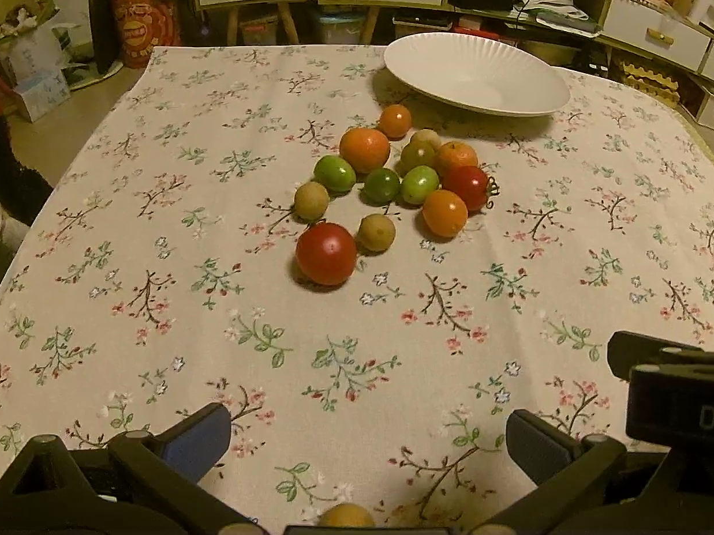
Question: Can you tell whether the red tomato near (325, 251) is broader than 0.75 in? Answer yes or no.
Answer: Yes

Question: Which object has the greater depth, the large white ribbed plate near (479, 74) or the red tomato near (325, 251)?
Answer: The large white ribbed plate.

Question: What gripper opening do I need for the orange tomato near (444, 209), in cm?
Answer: I'd say 3.4 cm.

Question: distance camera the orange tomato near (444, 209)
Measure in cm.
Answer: It's roughly 29.3 cm from the lens.

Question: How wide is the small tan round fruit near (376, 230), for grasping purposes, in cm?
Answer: It's about 2.5 cm across.

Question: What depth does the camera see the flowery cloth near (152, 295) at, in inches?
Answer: That's 10.6 in.

